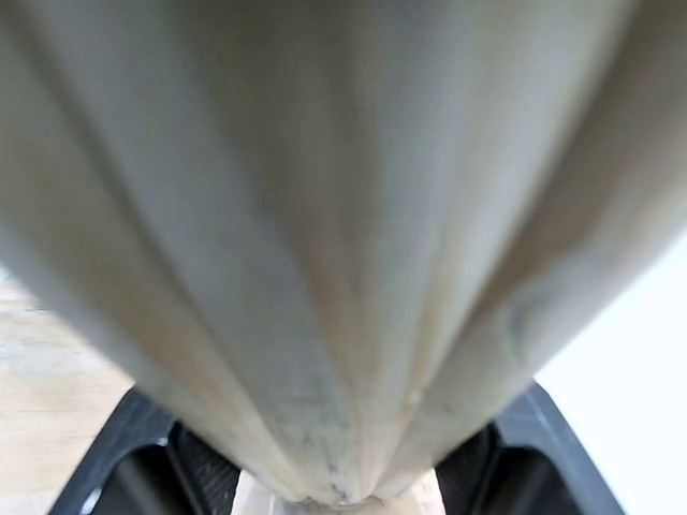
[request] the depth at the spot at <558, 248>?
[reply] 5.2 inches
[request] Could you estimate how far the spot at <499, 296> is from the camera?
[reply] 5.3 inches
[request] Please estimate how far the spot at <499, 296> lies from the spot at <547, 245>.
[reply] 1.1 inches
